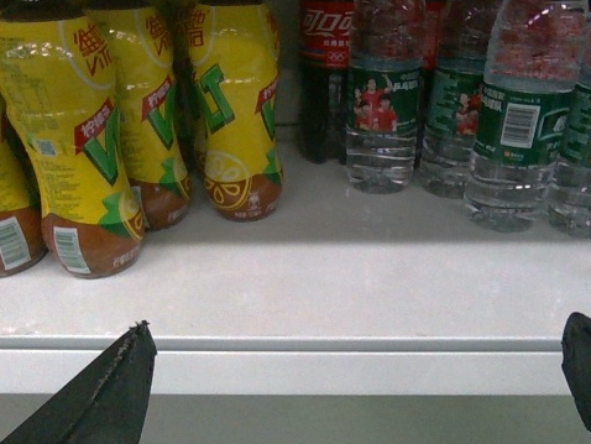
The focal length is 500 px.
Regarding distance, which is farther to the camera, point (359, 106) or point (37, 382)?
point (359, 106)

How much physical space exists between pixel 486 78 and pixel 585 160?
9.7 centimetres

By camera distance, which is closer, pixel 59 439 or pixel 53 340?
pixel 59 439

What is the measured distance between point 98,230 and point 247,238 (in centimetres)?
11.6

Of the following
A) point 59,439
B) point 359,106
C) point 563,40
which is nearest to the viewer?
point 59,439

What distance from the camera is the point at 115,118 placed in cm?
32.7

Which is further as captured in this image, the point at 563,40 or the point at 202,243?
the point at 202,243

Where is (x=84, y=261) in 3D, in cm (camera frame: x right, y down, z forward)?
(-14.2, 2.7, 33.9)

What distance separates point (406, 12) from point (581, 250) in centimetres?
23.2

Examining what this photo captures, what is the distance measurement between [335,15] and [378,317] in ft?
0.91

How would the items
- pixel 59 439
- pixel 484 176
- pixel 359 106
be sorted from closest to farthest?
pixel 59 439 < pixel 484 176 < pixel 359 106

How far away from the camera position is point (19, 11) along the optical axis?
27.8cm

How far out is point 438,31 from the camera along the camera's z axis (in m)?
0.41

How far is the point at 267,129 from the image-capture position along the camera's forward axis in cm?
39.5

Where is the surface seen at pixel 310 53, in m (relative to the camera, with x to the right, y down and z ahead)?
(0.015, -0.158, 0.474)

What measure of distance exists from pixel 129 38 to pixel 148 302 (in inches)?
6.89

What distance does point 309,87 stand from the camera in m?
0.49

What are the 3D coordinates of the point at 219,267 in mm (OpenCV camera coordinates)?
(-55, 34, 365)

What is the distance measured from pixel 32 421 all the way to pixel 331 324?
0.819 ft

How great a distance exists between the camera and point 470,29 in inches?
15.37

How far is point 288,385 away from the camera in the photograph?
0.989 feet

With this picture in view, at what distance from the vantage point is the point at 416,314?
1.047 ft

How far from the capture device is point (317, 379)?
299mm
